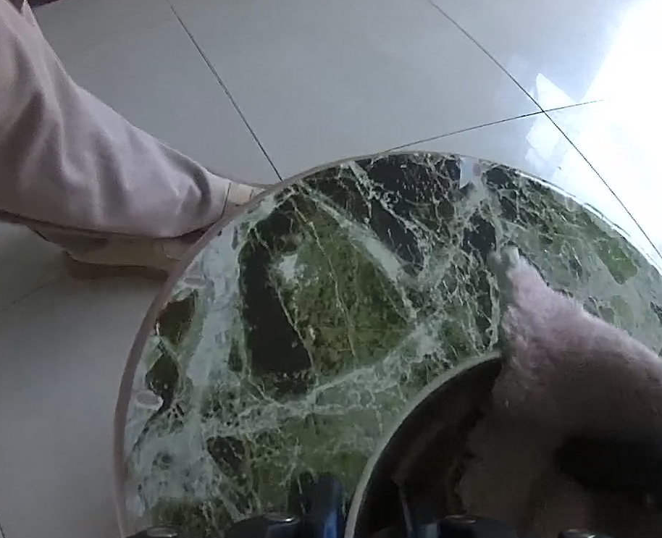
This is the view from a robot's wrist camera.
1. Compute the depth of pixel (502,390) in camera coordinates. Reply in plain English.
About 15.0 cm from the camera.
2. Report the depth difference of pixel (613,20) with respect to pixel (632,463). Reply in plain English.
It's 118.1 cm deeper.
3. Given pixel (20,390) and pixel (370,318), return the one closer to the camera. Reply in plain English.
It looks like pixel (370,318) is nearer.
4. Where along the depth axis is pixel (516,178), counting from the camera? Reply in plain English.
26.7 cm from the camera.
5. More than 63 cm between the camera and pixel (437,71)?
Yes.
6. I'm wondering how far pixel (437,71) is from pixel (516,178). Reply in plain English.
That's roughly 88.1 cm.
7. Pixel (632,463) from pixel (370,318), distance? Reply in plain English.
Best guess: 11.6 cm.
